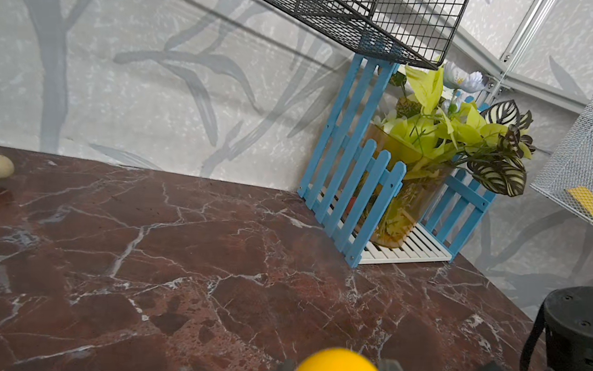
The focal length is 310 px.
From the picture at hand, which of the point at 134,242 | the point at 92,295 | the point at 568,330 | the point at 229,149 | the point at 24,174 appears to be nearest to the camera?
the point at 568,330

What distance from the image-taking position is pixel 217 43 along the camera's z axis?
49.0 centimetres

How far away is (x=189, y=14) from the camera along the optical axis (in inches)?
18.11

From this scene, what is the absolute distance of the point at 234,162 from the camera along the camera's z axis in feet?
1.929

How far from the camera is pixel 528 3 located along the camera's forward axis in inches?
26.48

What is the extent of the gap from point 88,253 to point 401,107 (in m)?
0.496

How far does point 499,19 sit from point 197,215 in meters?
0.741

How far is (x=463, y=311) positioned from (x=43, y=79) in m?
0.677

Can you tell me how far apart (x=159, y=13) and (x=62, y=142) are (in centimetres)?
21.3

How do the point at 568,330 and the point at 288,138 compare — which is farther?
the point at 288,138

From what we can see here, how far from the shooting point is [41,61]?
1.401 feet

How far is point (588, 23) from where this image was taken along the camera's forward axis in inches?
23.63

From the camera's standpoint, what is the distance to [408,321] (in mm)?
409

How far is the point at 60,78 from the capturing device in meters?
0.441

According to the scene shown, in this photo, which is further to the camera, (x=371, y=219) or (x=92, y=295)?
(x=371, y=219)

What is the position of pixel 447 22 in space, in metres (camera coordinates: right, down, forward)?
(0.294, -0.294, 0.581)

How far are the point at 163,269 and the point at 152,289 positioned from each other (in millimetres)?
29

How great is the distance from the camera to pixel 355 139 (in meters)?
0.497

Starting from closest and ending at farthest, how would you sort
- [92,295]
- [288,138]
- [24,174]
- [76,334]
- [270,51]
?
[76,334] → [92,295] → [24,174] → [270,51] → [288,138]

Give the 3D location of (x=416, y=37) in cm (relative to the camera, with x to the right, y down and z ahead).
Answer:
(24.0, -27.1, 59.7)

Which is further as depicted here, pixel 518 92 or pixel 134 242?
pixel 518 92

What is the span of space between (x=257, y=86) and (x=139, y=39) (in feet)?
0.561

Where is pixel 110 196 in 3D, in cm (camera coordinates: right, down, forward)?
(-22.3, 1.4, 40.9)
